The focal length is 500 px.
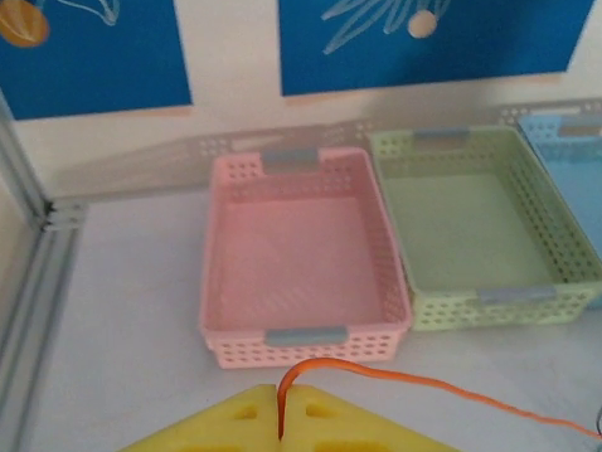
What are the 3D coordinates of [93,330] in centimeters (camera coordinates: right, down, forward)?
(-24.6, 12.4, 57.5)

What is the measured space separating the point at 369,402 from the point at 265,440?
0.475 m

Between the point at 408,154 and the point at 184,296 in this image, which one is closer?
the point at 184,296

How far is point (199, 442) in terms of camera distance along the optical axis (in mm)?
71

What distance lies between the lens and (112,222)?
0.705m

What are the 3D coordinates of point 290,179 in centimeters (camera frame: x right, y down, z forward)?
(-1.6, -6.6, 69.9)

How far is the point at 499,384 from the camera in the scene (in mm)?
527

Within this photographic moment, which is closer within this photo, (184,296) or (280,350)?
(280,350)

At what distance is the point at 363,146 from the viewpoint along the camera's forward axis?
0.778 m

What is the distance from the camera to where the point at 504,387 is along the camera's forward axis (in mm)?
525

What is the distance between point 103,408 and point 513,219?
1.858ft

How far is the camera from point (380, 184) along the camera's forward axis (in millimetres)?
632

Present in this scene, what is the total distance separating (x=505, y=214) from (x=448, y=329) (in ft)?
0.707

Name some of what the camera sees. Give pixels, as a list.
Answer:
- orange wire (476, 398)

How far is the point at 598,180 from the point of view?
74.5 cm

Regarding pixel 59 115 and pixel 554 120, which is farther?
pixel 554 120

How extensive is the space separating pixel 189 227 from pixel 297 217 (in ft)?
0.504

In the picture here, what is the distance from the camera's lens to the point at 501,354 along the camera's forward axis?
1.807 ft
